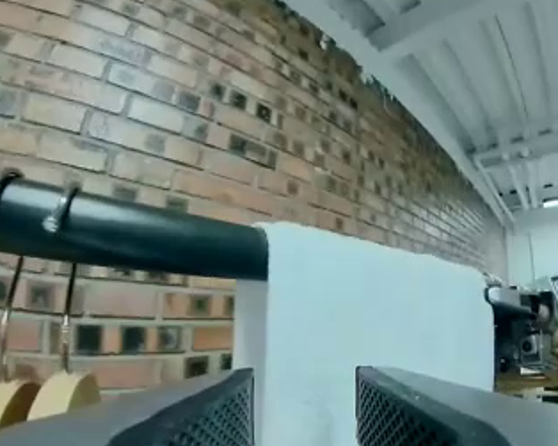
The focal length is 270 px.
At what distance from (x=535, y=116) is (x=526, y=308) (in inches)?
94.74

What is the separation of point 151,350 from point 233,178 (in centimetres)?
38.7

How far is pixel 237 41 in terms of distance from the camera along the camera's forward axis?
2.159ft

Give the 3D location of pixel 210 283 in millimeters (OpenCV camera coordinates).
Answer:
(-139, 120, 528)

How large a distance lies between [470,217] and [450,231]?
23.04 inches

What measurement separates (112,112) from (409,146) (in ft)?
4.049

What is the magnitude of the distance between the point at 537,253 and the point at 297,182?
3.897 m

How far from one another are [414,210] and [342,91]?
62.7cm

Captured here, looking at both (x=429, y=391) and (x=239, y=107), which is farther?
(x=239, y=107)

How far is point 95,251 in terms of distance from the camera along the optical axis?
80mm

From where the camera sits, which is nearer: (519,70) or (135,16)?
(135,16)

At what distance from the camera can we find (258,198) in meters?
0.631

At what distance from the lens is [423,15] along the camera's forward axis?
1.051m

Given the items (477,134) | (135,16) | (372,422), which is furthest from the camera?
(477,134)

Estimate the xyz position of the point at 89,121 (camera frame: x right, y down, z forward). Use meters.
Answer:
(-0.345, -0.186, 0.430)

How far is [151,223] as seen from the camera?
0.302 feet

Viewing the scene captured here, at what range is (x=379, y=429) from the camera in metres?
0.085

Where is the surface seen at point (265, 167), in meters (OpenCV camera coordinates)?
(-0.033, -0.135, 0.657)

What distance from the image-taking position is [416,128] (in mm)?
1332

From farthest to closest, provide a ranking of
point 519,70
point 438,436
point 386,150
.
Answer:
point 519,70
point 386,150
point 438,436

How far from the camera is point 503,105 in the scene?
1606 mm

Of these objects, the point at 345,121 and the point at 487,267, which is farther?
the point at 487,267

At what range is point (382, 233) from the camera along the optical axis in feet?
3.098
